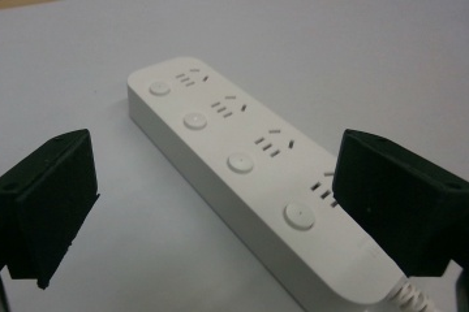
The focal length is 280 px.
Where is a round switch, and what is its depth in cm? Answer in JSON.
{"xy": [297, 212], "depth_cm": 13.8}
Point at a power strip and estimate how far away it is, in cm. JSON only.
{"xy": [255, 167], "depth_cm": 15.9}
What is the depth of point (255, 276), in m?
0.15
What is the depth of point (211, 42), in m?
0.33
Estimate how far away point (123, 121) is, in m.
0.23
